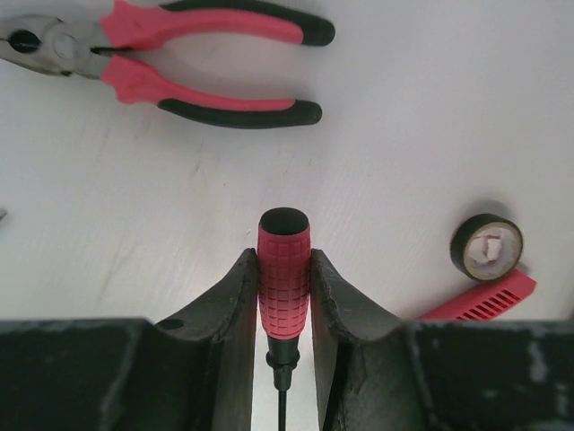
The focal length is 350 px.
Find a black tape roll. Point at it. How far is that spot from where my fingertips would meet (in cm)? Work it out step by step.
Where the fingertips would meet: at (284, 259), depth ≈ 14.9 cm
Black tape roll: at (485, 233), depth ≈ 21.8 cm
Forward = object depth - fingertip depth = 21.8 - 14.9 = 6.9 cm
Right of the fingertips ≈ 12.6 cm
Down from the fingertips ≈ -0.7 cm
Total distance = √(forward² + right² + down²) = √(6.9² + 12.6² + (-0.7)²) = 14.4 cm
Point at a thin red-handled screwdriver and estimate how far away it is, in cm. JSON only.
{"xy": [283, 244], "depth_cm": 12.5}
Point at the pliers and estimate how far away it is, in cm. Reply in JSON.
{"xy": [42, 44], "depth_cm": 15.3}
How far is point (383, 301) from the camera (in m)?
0.227
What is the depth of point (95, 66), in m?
0.158
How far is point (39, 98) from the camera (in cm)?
17.4
